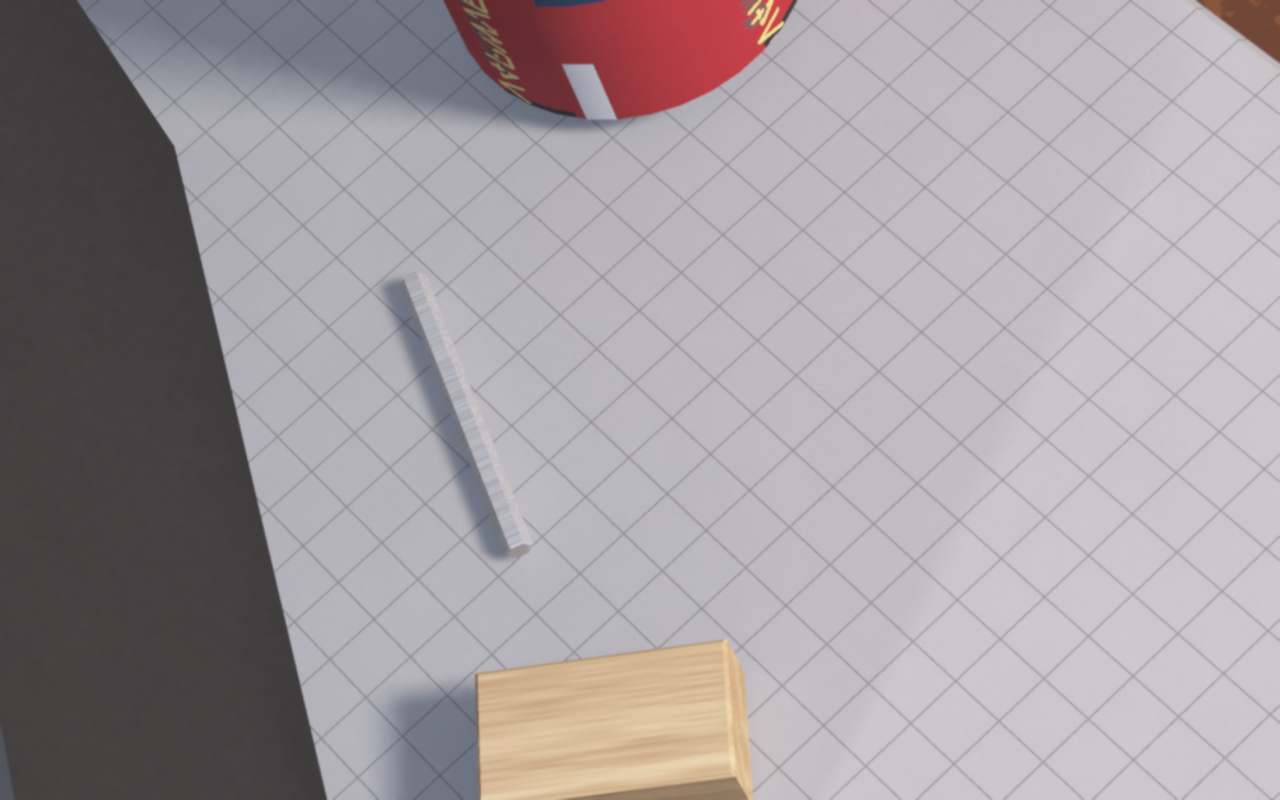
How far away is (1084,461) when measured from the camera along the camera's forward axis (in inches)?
23.02

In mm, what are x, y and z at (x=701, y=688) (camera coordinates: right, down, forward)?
(10, 48, 564)

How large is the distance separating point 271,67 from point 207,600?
0.149m

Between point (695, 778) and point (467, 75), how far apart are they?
0.529 ft

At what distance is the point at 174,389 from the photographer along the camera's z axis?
1.904ft

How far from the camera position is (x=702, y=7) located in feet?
1.995

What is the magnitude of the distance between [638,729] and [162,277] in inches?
4.77

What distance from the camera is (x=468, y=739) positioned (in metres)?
0.587

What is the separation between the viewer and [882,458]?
594 mm

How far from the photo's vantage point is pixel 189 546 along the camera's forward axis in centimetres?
55.0

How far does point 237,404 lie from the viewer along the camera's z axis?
0.628 meters

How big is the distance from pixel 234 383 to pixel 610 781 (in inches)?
4.72

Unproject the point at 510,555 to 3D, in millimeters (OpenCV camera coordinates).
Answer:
(-23, 27, 599)

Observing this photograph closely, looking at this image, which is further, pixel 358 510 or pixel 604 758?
pixel 358 510

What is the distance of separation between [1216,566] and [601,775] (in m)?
0.109

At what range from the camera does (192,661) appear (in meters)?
0.524

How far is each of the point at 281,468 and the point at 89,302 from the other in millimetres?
88

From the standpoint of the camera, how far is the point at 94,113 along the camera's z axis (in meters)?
0.594

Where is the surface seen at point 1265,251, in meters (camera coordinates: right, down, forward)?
(0.110, -0.026, 0.595)
